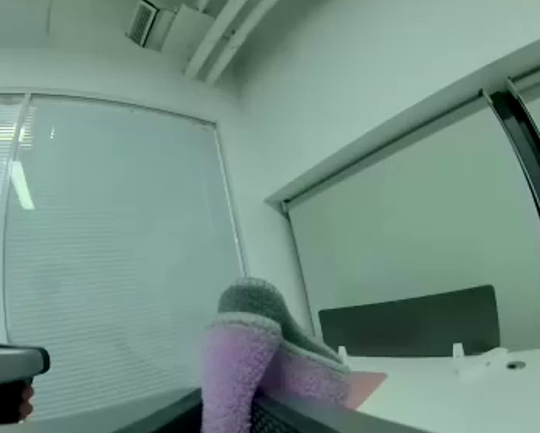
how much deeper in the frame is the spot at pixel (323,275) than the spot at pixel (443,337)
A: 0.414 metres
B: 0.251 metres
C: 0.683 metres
C
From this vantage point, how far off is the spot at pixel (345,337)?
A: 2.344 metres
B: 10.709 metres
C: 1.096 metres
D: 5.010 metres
C
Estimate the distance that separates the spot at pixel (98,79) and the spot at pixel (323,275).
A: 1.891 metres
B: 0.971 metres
A
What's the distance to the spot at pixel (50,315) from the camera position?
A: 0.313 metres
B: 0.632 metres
B
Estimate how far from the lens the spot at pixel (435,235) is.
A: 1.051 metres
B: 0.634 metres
A
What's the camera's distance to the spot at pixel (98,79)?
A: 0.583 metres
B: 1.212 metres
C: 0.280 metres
B
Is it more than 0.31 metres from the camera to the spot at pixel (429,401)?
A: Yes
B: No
A
